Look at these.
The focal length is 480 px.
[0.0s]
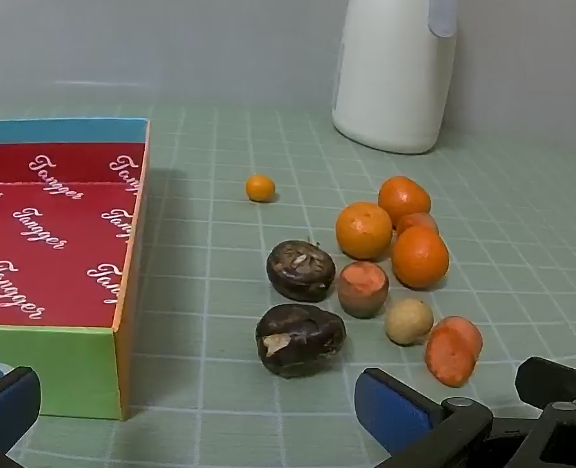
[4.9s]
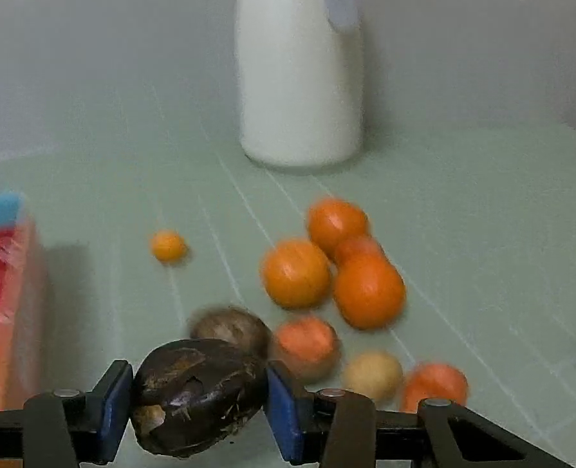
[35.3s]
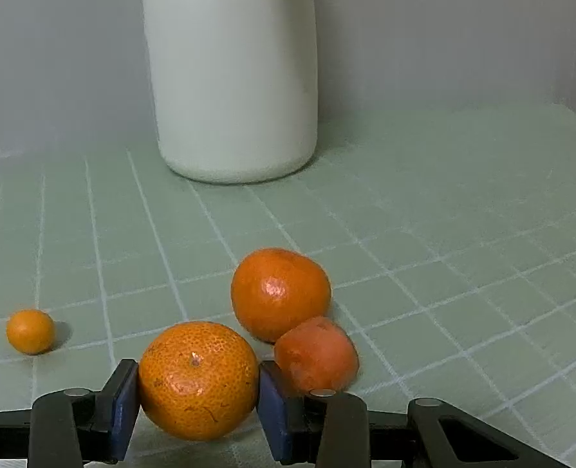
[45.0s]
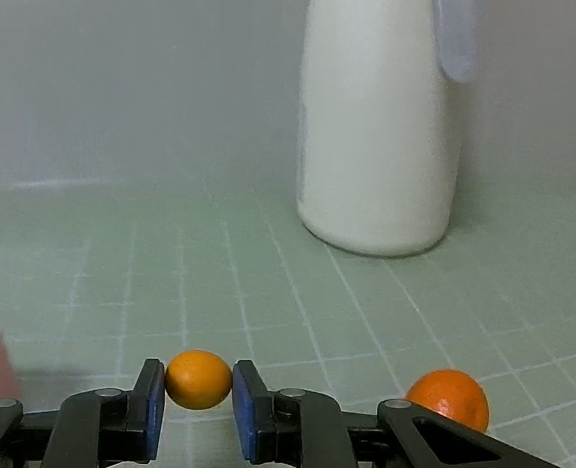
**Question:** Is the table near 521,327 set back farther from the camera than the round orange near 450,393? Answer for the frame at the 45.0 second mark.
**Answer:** Yes

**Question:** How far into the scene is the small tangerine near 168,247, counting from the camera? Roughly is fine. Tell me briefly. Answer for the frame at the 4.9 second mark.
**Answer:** It's 315 millimetres away.

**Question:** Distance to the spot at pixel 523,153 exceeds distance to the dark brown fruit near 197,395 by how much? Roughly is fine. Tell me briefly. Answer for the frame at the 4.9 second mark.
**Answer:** That's about 439 millimetres.

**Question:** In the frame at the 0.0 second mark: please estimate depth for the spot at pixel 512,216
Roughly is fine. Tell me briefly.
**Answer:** Looks like 439 millimetres.

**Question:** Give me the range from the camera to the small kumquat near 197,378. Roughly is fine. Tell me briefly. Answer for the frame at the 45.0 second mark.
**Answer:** That's 128 millimetres.

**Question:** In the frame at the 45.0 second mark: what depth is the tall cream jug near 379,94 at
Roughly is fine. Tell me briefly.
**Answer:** Maybe 306 millimetres.

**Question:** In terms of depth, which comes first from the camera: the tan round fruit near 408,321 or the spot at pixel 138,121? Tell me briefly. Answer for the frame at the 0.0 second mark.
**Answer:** Should be the tan round fruit near 408,321.

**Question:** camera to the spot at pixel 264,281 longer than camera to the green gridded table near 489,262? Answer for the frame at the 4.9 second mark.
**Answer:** No

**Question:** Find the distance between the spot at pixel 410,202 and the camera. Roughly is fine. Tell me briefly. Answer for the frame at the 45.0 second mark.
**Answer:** About 342 millimetres from the camera.

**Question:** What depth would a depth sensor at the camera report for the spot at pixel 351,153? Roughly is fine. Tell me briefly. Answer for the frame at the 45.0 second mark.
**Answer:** 330 millimetres, roughly.

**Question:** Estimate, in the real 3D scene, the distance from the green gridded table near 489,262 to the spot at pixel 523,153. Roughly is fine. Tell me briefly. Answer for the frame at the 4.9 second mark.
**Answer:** It comes to 301 millimetres.

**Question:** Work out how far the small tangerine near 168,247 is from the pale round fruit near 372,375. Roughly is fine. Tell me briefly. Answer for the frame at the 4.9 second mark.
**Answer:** About 171 millimetres apart.

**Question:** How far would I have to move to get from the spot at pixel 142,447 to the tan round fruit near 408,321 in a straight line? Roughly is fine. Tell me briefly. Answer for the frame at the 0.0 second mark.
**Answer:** Roughly 153 millimetres in a straight line.

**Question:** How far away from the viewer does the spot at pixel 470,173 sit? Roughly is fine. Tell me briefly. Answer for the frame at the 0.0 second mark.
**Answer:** 512 millimetres.

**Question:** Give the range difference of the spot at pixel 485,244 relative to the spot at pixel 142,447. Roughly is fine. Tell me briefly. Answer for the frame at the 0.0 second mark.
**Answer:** 199 millimetres behind.

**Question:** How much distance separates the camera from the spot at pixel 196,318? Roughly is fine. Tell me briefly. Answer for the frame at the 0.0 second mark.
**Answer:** It's 264 millimetres away.

